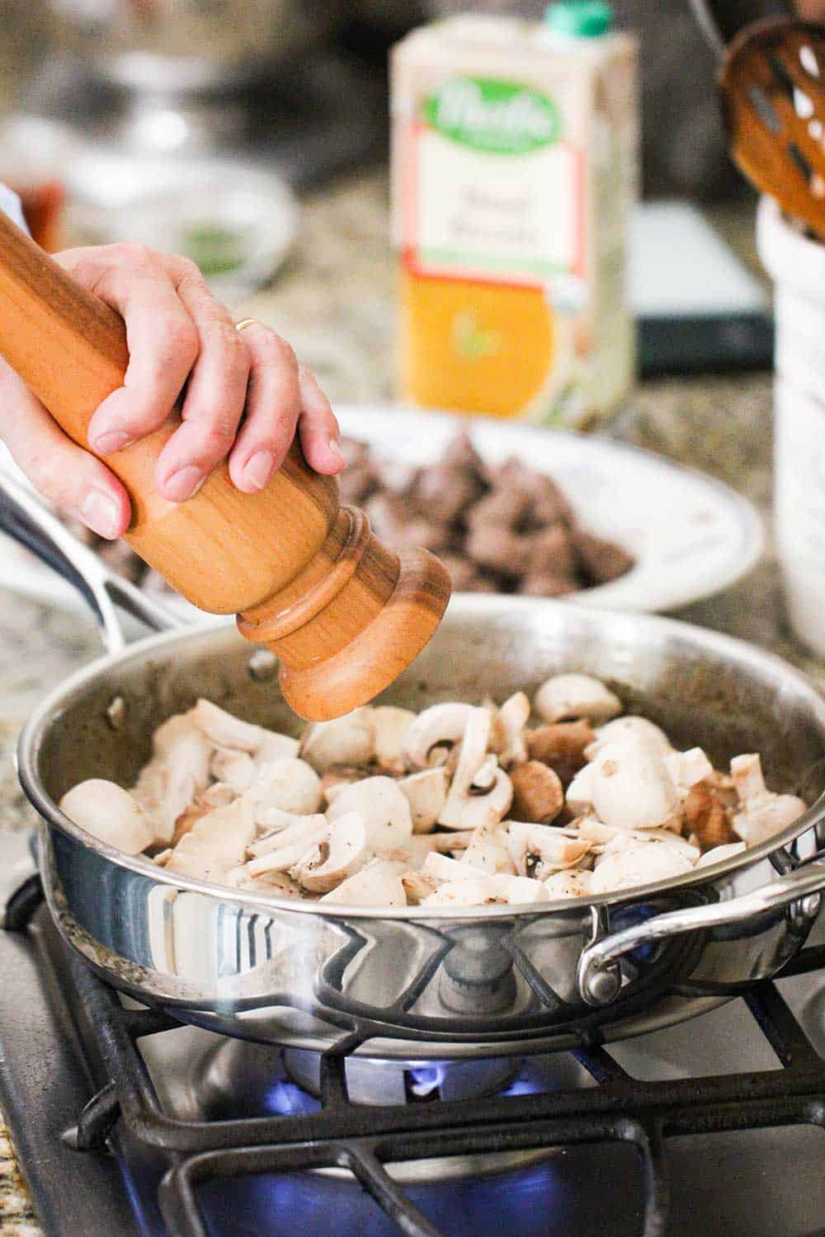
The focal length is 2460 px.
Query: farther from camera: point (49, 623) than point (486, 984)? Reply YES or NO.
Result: YES
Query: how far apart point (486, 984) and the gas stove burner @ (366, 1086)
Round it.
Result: ~10 cm
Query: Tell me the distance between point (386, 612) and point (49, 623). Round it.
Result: I'd say 46 cm.
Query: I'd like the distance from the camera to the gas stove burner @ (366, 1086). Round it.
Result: Estimated at 82 cm.
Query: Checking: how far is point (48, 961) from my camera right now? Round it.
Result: Roughly 88 cm from the viewpoint.
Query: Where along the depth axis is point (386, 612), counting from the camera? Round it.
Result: Point (386, 612) sits about 78 cm away.
